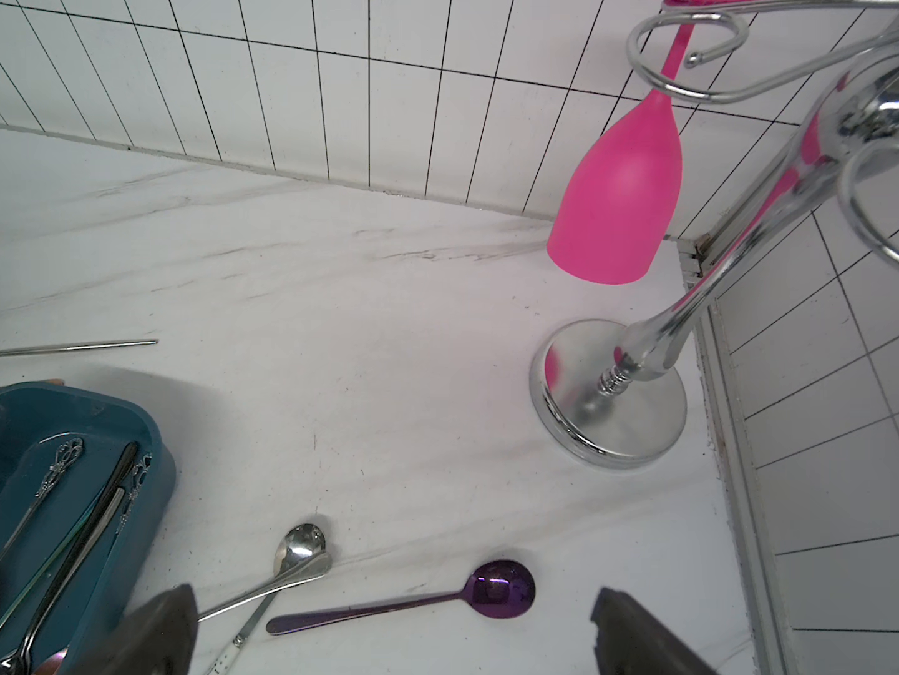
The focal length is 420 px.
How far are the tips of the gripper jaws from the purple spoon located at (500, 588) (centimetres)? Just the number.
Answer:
26.2
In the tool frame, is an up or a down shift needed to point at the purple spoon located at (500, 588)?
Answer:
down
